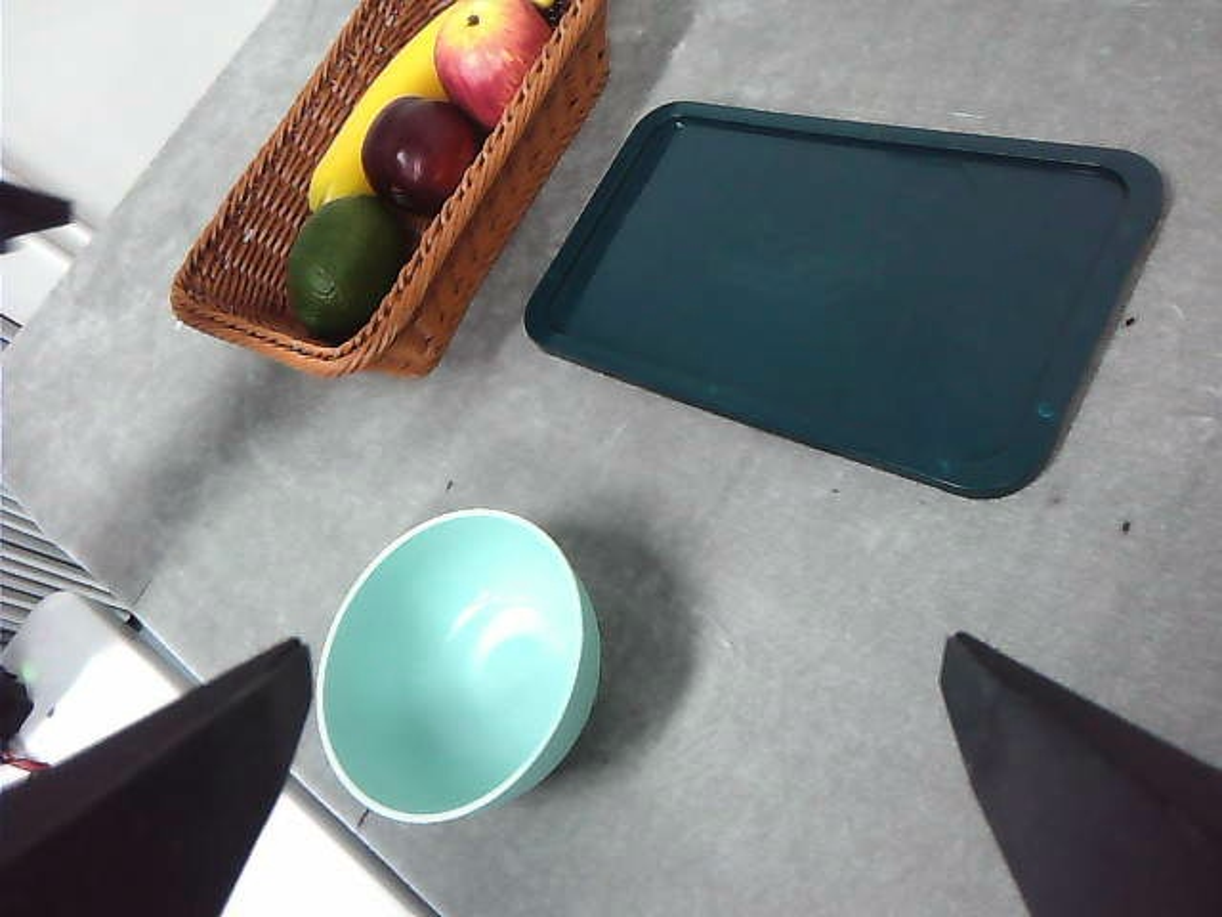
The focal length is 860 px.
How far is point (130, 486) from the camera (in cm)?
54.9
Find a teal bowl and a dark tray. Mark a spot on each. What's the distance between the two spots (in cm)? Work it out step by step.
Teal bowl: at (461, 654), depth ≈ 38.5 cm
Dark tray: at (888, 297), depth ≈ 37.9 cm
Gap across the image ≈ 24.7 cm
Depth gap = 38.5 - 37.9 = 0.6 cm
Total distance = √(gap across the image² + depth gap²) = √(24.7² + 0.6²) = 24.7 cm
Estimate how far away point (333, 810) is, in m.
0.391
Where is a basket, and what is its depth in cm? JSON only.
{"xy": [226, 295], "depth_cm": 53.1}
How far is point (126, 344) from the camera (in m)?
0.624
